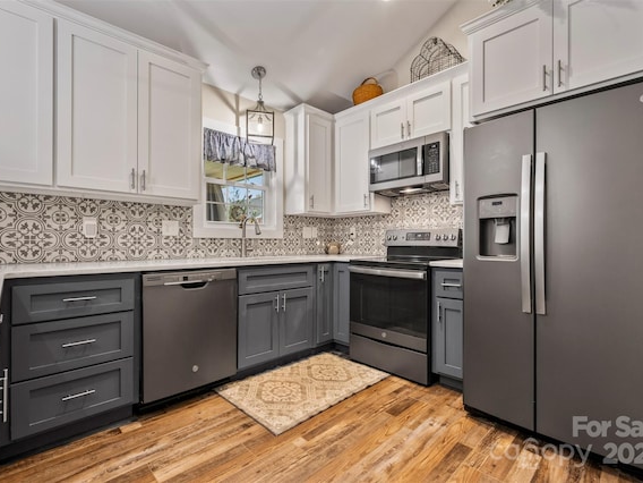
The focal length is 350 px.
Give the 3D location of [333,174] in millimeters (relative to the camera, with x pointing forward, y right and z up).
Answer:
(3746, 131, 720)

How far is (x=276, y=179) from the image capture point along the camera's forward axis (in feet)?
12.1

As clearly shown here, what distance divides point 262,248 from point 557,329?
8.31 ft

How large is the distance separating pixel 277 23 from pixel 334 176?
4.84 ft

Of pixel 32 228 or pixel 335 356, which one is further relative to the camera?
pixel 335 356

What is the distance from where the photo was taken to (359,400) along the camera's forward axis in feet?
7.66

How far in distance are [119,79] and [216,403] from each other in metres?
2.18

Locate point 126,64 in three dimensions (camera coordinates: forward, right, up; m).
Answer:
(2.30, -1.26, 1.15)

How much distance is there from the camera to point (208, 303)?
2.38 metres

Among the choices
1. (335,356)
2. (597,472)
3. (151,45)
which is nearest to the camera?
(597,472)

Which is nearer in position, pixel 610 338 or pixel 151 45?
pixel 610 338

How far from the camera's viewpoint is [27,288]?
5.70 feet

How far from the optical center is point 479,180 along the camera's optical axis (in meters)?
2.04

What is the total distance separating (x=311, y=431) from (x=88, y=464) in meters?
1.09

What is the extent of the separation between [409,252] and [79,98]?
2610 millimetres

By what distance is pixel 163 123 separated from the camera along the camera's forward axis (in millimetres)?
2476

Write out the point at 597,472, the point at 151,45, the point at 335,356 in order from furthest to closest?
1. the point at 335,356
2. the point at 151,45
3. the point at 597,472

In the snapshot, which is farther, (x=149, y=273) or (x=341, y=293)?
(x=341, y=293)

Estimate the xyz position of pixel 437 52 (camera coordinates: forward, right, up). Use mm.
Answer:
(3235, 1079, 1747)

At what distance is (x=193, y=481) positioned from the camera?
1572 millimetres

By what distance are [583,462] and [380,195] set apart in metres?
2.43

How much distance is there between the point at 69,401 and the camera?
73.1 inches

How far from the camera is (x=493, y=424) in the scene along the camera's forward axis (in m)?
2.04
